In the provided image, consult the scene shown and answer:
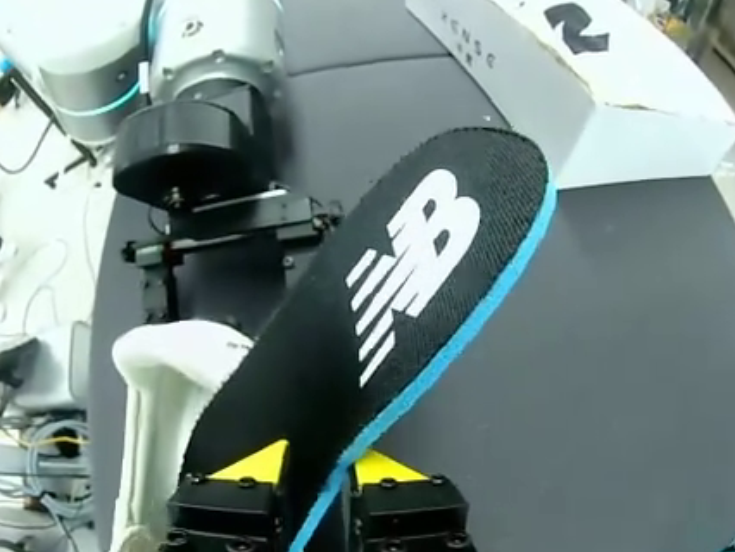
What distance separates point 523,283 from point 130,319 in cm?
30.0

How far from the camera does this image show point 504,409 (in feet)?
0.682

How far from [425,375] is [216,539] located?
64mm

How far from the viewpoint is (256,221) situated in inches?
7.57

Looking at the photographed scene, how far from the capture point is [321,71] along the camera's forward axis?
1.184 ft

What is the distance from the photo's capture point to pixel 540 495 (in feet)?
0.597

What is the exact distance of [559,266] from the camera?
0.811 ft

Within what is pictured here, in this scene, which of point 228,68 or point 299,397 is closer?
point 299,397

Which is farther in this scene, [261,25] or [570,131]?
[570,131]

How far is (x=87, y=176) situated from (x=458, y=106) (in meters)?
1.900

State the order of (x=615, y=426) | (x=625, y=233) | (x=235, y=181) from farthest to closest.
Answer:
(x=625, y=233)
(x=615, y=426)
(x=235, y=181)

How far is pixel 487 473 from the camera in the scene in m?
0.191

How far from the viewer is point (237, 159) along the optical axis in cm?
15.5

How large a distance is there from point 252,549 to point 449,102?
14.48 inches

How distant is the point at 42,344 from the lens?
2.269ft

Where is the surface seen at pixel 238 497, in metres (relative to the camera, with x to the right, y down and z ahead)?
(-0.030, 0.053, 0.072)

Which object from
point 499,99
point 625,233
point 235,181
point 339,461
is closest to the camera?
point 339,461

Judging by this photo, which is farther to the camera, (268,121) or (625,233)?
(625,233)

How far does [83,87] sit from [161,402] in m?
0.257

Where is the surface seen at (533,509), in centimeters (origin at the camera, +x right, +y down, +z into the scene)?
(11.1, 14.1, 17.8)

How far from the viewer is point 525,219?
0.088 m

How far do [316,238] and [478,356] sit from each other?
12.4 cm

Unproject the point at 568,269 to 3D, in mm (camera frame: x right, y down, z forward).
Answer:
(152, -8, 246)
